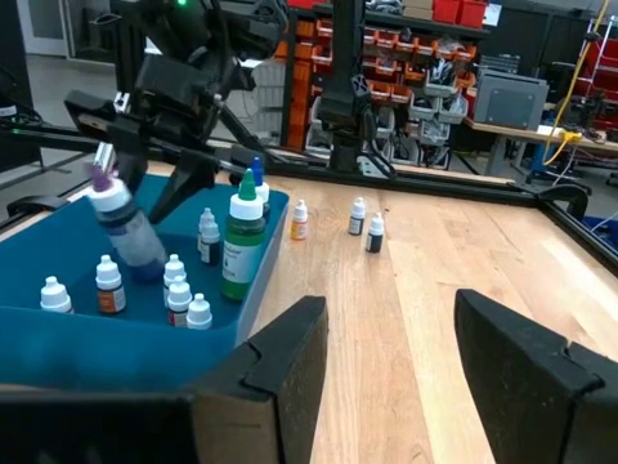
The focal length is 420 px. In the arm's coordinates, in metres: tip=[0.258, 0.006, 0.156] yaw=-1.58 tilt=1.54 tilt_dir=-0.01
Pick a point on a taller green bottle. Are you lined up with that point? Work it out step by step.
Taller green bottle: at (245, 221)
Spot straight below the gripper: below the image
Offset right in the image ≈ -0.092 m
Offset up in the image ≈ 0.229 m
Image right, in the arm's axes = (cos(yaw), sin(yaw)) = (cos(-1.58), sin(-1.58)) = (-0.009, -1.000)
Image up, in the arm's axes = (-sin(yaw), cos(yaw)) = (1.000, -0.009)
Move = offset right * image right + offset up * image up = -0.092 * (-0.009, -1.000) + 0.229 * (1.000, -0.009) = (0.230, 0.090) m
New position = tip + move = (0.258, 0.006) + (0.230, 0.090) = (0.488, 0.096) m
Distance to move = sqrt(0.230^2 + 0.090^2) = 0.247 m
Lined up (within 0.02 m)? 0.247 >= 0.02, so no
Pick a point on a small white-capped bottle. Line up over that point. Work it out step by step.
Small white-capped bottle: at (54, 297)
Spot straight below the gripper: below the image
Offset right in the image ≈ -0.196 m
Offset up in the image ≈ 0.141 m
Image right, in the arm's axes = (cos(yaw), sin(yaw)) = (cos(-1.58), sin(-1.58)) = (-0.009, -1.000)
Image up, in the arm's axes = (-sin(yaw), cos(yaw)) = (1.000, -0.009)
Move = offset right * image right + offset up * image up = -0.196 * (-0.009, -1.000) + 0.141 * (1.000, -0.009) = (0.143, 0.195) m
New position = tip + move = (0.258, 0.006) + (0.143, 0.195) = (0.401, 0.201) m
Distance to move = sqrt(0.143^2 + 0.195^2) = 0.242 m
Lined up before moving (within 0.02 m)? 0.242 >= 0.02, so no
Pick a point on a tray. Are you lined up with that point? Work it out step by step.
Tray: at (85, 349)
Spot straight below the gripper: below the image
Offset right in the image ≈ -0.149 m
Offset up in the image ≈ 0.096 m
Image right, in the arm's axes = (cos(yaw), sin(yaw)) = (cos(-1.58), sin(-1.58)) = (-0.009, -1.000)
Image up, in the arm's axes = (-sin(yaw), cos(yaw)) = (1.000, -0.009)
Move = offset right * image right + offset up * image up = -0.149 * (-0.009, -1.000) + 0.096 * (1.000, -0.009) = (0.097, 0.148) m
New position = tip + move = (0.258, 0.006) + (0.097, 0.148) = (0.355, 0.154) m
Distance to move = sqrt(0.097^2 + 0.148^2) = 0.177 m
Lined up (within 0.02 m)? 0.177 >= 0.02, so no
